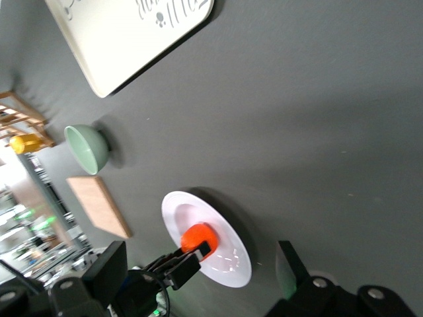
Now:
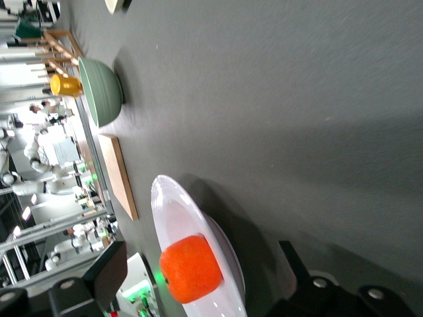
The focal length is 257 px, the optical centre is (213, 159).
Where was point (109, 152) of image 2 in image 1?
[89, 190]
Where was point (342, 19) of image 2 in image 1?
[245, 123]
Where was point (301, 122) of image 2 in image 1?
[240, 154]
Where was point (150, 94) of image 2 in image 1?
[141, 145]
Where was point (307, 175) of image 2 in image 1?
[247, 173]
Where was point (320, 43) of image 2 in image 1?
[240, 128]
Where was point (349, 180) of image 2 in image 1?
[261, 172]
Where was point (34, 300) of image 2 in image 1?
on the gripper
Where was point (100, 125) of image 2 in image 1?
[98, 171]
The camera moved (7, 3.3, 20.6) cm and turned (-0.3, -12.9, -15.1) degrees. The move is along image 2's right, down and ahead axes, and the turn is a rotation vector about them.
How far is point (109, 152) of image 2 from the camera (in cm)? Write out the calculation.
Match in image 1: (89, 190)
Lens distortion: small
Without the rotation = (89, 190) rotated by (0.3, 12.9, 15.1) degrees = (151, 163)
Disparity in x = 151 − 109 = 42 px
Pixels from centre = 151 − 213 = -62 px
Depth = (focal length × move right − pixels from centre × move ahead) ÷ disparity = (257 × 7 − (-62) × 20.6) ÷ 42 = (1799 − (-1277.2)) ÷ 42 = 3076.2 ÷ 42 = 73.2 cm
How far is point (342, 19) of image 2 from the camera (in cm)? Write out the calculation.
Match in image 1: (245, 123)
Lens distortion: small
Without the rotation = (245, 123) rotated by (0.3, 12.9, 15.1) degrees = (315, 138)
Disparity in y = 138 − 19 = 119 px
Pixels from centre = 138 − 159 = -21 px
Depth = (focal length × move down − pixels from centre × move ahead) ÷ disparity = (257 × 3.3 − (-21) × 20.6) ÷ 119 = (848.1 − (-432.6)) ÷ 119 = 1280.7 ÷ 119 = 10.8 cm
